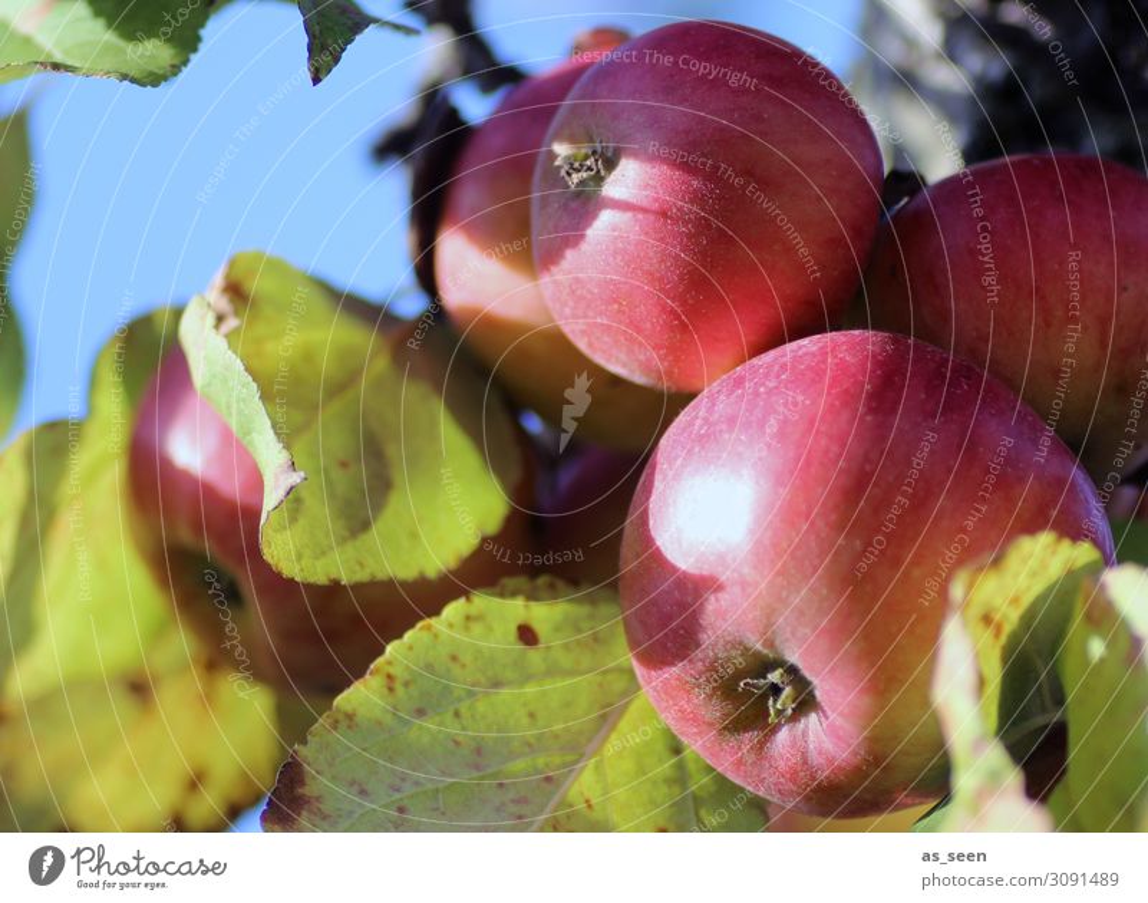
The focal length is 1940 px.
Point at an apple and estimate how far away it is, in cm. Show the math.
Position in the image: (831, 560)
Opposite edges: (715, 767), (943, 353)
Size in the image = sqrt((943 - 715)^2 + (767 - 353)^2) = 473 px
Physical size ≈ 6.5 cm
Depth = focal length * physical size / size in the image = 1940 * 6.5 / 473 = 26.7 cm
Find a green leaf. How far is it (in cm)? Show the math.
Position in the image: (505, 734)
Opposite edges: (307, 738), (755, 798)
Size in the image = sqrt((755 - 307)^2 + (798 - 738)^2) = 452 px
Physical size ≈ 7.1 cm
Depth = focal length * physical size / size in the image = 1940 * 7.1 / 452 = 30.5 cm
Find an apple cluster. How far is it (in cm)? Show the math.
Position in the image: (742, 395)
Opposite edges: (139, 488), (1144, 338)
Size in the image = sqrt((1144 - 139)^2 + (488 - 338)^2) = 1016 px
Physical size ≈ 14.8 cm
Depth = focal length * physical size / size in the image = 1940 * 14.8 / 1016 = 28.3 cm
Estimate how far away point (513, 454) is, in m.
0.332
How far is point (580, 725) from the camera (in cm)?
30.8
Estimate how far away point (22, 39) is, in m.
0.297
